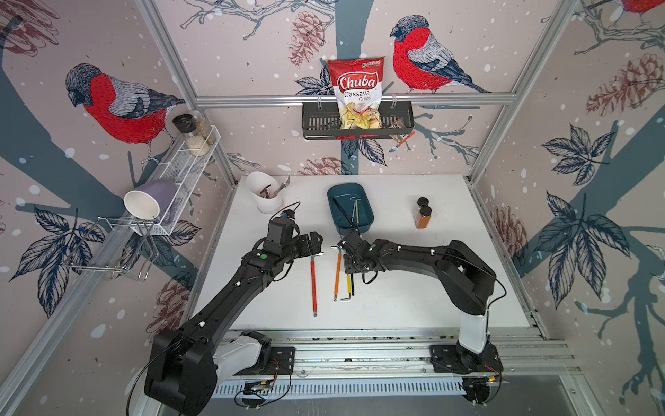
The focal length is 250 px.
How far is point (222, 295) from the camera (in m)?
0.492
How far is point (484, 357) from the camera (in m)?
0.694
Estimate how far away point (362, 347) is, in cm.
78.2
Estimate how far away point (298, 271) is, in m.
0.933
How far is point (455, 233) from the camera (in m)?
1.043
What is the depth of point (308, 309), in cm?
84.9
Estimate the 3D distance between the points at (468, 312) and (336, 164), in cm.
87.3
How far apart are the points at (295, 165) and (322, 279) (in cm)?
57.7
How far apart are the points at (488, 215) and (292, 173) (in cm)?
94.9
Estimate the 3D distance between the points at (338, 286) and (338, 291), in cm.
1.5
